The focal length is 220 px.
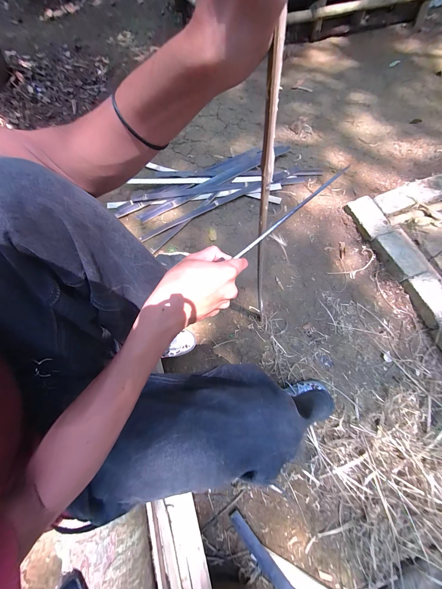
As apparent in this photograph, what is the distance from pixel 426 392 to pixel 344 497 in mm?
454

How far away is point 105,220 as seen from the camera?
25.4cm

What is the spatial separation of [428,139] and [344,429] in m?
1.67

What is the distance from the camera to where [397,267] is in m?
0.88

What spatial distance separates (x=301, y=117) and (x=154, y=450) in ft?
5.91

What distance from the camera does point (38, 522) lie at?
0.681 feet

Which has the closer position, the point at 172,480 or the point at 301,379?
the point at 172,480

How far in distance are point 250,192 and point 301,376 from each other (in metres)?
0.89

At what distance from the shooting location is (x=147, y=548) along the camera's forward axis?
477 millimetres

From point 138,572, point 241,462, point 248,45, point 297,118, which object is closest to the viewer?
point 248,45

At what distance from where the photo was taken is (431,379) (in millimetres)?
775

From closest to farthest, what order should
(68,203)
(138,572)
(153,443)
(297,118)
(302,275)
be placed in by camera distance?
(68,203)
(153,443)
(138,572)
(302,275)
(297,118)

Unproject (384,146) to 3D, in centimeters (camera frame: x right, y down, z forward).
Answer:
(94.8, -85.9, 124.9)

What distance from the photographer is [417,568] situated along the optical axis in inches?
22.65

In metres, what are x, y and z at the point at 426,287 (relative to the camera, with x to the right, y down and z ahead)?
(0.797, -0.027, 0.839)

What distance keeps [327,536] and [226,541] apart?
294 mm

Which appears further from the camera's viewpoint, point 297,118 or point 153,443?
point 297,118

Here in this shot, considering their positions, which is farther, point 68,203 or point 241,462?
point 241,462

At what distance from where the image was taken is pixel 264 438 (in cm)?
27.7

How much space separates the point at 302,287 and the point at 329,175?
672mm

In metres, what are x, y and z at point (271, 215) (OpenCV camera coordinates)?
(0.250, -0.393, 1.073)

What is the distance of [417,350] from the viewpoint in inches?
32.18

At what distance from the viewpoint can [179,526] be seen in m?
0.51
